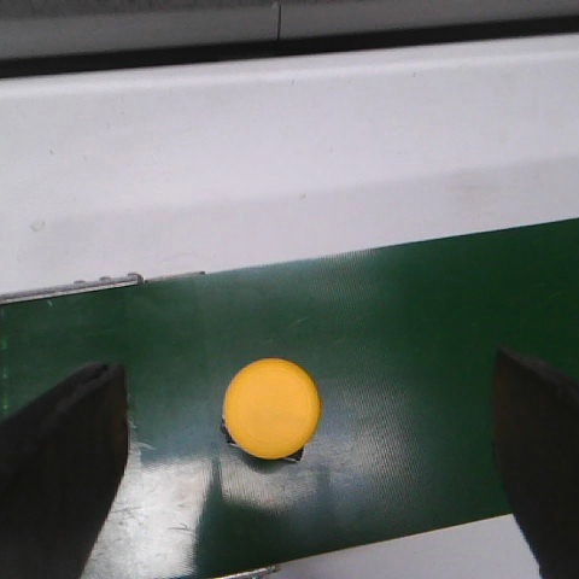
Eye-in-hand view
Between the yellow button at (272, 413) and the green conveyor belt, the nearer to the camera turns out to be the yellow button.
The width across the yellow button at (272, 413) works out to 3.6 cm.
distance from the green conveyor belt at (397, 328) to the yellow button at (272, 413) is roughly 12.2 cm
